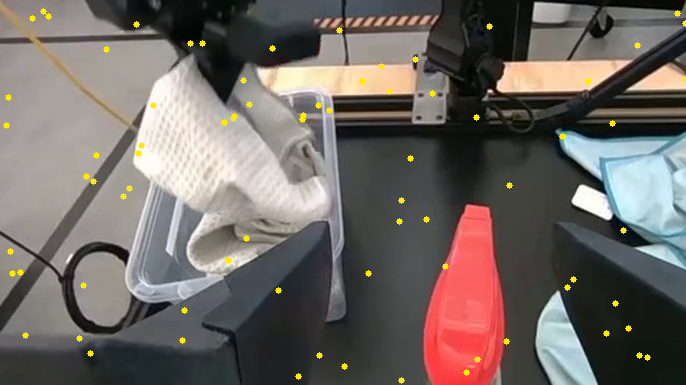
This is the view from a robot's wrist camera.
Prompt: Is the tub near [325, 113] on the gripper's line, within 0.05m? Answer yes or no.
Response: No

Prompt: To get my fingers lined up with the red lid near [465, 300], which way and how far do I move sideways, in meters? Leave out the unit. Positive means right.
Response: 0.018

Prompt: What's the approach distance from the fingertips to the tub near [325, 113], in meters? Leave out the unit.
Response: 0.404

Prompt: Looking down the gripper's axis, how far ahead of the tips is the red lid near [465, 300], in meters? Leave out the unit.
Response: 0.079

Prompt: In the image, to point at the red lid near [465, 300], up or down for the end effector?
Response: down

